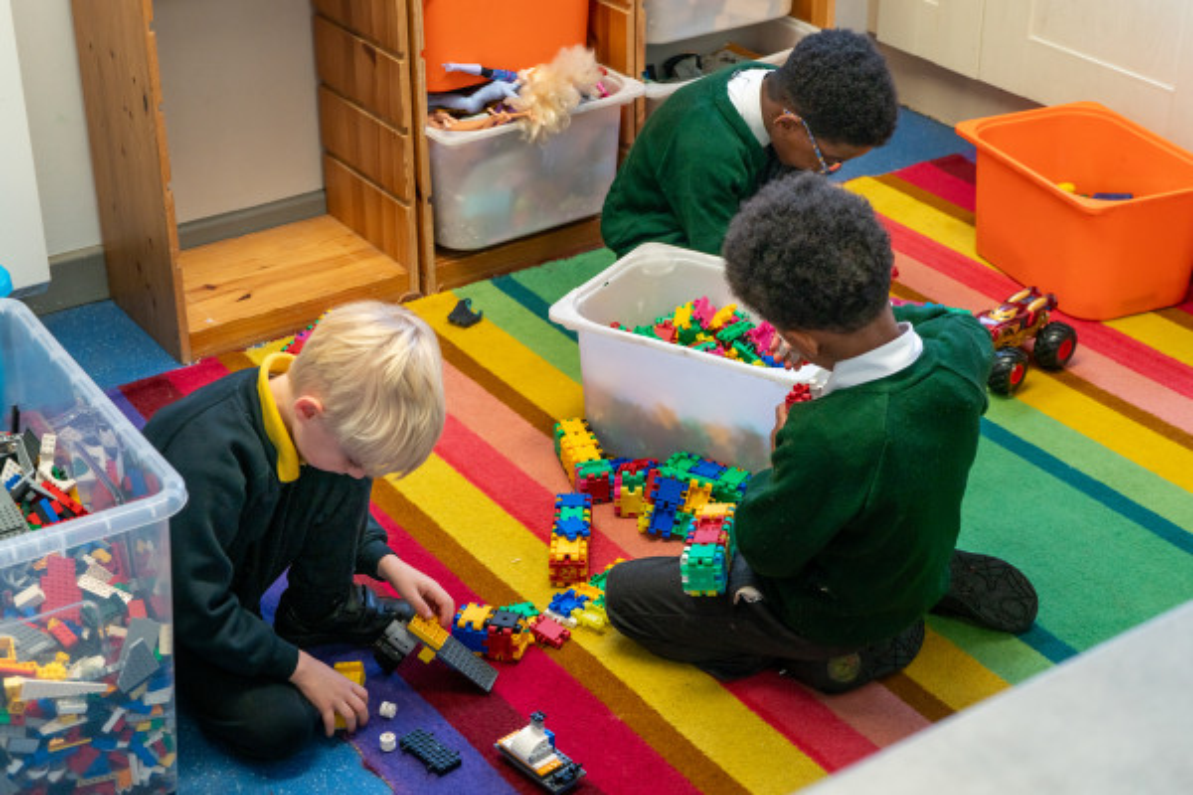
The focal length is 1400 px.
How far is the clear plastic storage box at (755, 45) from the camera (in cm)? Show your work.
Opposite edges: (644, 94), (819, 28)
Real span ~ 40.9 cm
Apparent span = sqrt((819 - 644)**2 + (94 - 28)**2) = 187 px
Distance from the camera = focal length * real span / apparent span = 1400 * 40.9 / 187 = 306.2 cm
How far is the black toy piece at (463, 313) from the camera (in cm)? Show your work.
Opposite edges: (470, 299), (451, 325)
Real span ~ 5.9 cm
Apparent span = sqrt((470 - 451)**2 + (325 - 299)**2) = 32 px
Distance from the camera = focal length * real span / apparent span = 1400 * 5.9 / 32 = 258.1 cm
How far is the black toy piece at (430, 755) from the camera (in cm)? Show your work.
Opposite edges: (405, 734), (455, 770)
Real span ~ 7.3 cm
Apparent span = sqrt((455 - 405)**2 + (770 - 734)**2) = 62 px
Distance from the camera = focal length * real span / apparent span = 1400 * 7.3 / 62 = 164.8 cm
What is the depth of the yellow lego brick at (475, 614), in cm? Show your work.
Opposite edges: (456, 616), (492, 616)
Real span ~ 4.7 cm
Apparent span = 492 - 456 = 36 px
Distance from the camera = focal length * real span / apparent span = 1400 * 4.7 / 36 = 182.8 cm
